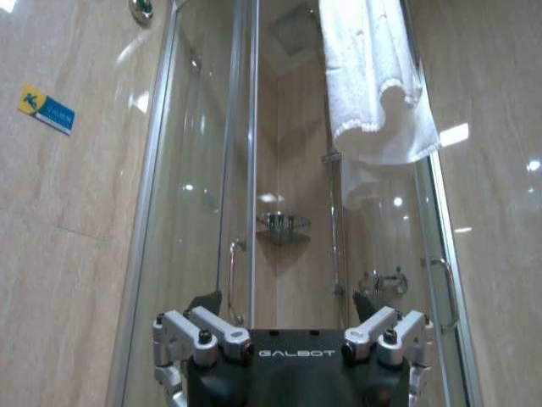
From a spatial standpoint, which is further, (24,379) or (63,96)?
(63,96)

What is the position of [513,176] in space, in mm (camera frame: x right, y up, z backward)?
(962, 91, -1091)

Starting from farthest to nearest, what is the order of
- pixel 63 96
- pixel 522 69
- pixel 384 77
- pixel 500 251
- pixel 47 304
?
1. pixel 522 69
2. pixel 500 251
3. pixel 63 96
4. pixel 47 304
5. pixel 384 77

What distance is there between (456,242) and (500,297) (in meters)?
0.206

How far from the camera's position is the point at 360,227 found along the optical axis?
1.404 metres

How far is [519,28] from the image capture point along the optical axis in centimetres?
122.4

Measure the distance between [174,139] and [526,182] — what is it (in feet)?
4.454

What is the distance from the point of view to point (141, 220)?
91.7cm

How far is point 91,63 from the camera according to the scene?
878 mm

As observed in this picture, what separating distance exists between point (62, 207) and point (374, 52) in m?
0.871

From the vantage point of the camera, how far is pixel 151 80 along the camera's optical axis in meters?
1.054

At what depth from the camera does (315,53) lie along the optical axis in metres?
1.655

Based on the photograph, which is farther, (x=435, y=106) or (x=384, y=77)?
(x=435, y=106)

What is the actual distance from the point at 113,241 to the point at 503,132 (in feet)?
4.994

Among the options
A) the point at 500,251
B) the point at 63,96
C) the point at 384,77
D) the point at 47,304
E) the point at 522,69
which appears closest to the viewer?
the point at 384,77

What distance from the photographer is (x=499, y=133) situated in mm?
1154

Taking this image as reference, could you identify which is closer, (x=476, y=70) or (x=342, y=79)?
(x=342, y=79)

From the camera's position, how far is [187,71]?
3.673 ft

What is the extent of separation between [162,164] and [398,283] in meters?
0.975

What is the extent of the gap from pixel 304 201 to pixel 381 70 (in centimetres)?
99.6

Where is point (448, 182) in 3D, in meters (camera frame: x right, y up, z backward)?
(0.779, 0.082, -1.214)

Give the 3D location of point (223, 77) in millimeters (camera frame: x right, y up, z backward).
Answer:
(-167, 329, -929)

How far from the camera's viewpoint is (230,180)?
0.778 metres
